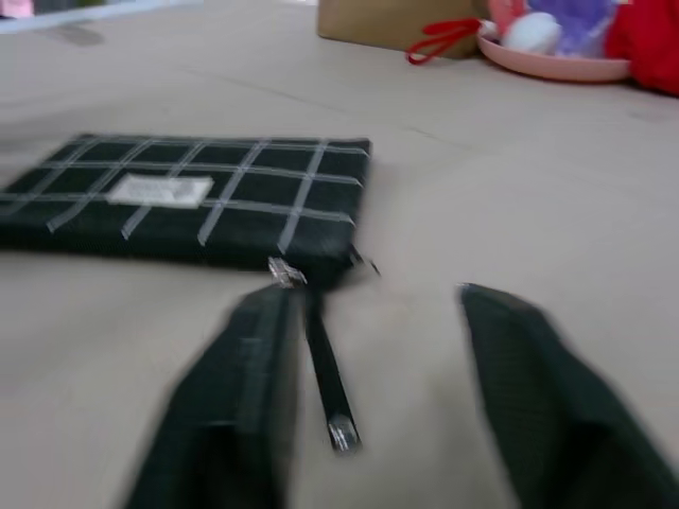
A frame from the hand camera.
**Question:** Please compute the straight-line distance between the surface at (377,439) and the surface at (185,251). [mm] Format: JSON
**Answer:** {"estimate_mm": 125}

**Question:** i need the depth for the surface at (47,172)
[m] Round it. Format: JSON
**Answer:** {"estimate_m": 0.25}

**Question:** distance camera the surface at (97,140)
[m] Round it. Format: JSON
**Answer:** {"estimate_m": 0.28}

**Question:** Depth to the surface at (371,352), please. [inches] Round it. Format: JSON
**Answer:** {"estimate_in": 6}

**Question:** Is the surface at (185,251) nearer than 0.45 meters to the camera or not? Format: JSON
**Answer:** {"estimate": true}

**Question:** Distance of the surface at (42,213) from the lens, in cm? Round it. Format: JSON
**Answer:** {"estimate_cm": 22}

